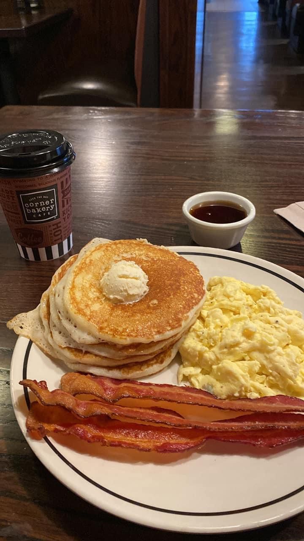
With the gripper opened to 64 mm, will the pat of butter fit between the fingers?
[1] Yes
[2] No

1

Does the ramekin of syrup seen at column 218, row 218 surpass 150 mm in width?
[1] No
[2] Yes

1

How far into the scene is the pat of butter, counting from the camera?
[1] 180 mm
[2] 113 mm
[3] 286 mm
[4] 454 mm

4

